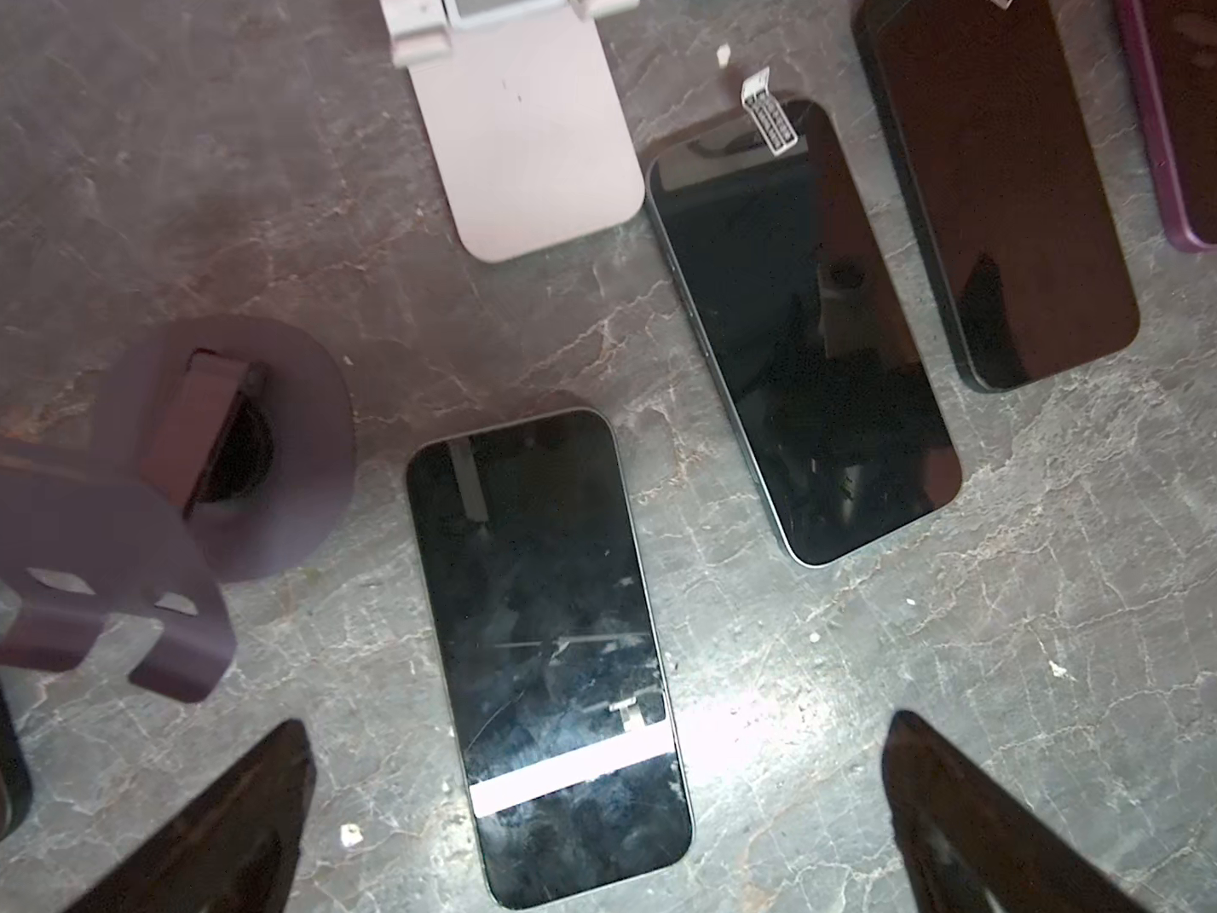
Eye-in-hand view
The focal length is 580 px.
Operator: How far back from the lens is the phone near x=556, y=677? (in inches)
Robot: 7.6 in
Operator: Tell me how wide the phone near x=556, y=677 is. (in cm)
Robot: 7.0 cm
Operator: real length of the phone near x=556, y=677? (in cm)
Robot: 14.8 cm
